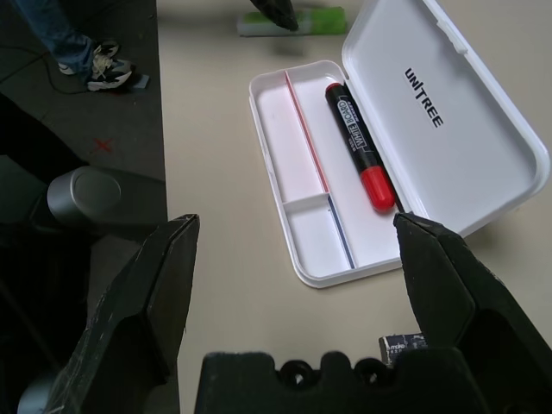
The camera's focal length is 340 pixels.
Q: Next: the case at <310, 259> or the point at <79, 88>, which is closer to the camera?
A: The case at <310, 259>
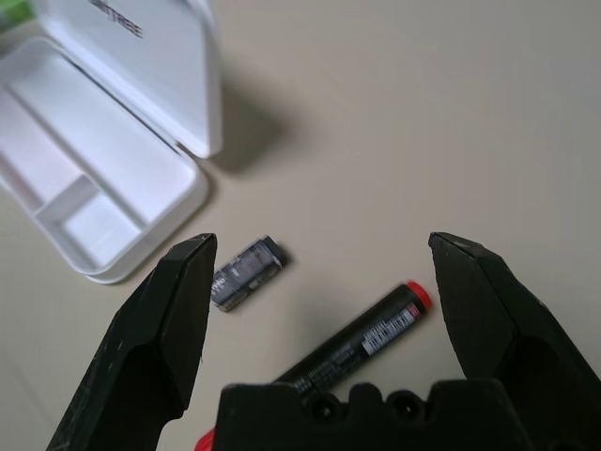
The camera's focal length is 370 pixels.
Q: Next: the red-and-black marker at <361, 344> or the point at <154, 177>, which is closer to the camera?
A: The red-and-black marker at <361, 344>
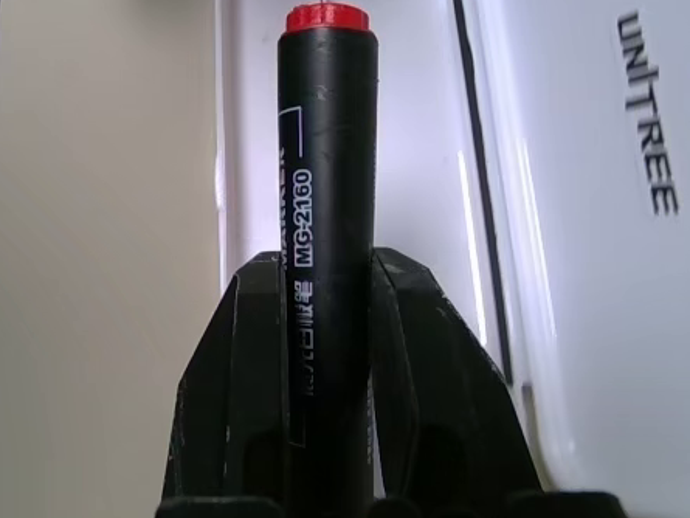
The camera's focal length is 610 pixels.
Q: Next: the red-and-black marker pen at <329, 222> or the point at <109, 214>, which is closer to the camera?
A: The red-and-black marker pen at <329, 222>
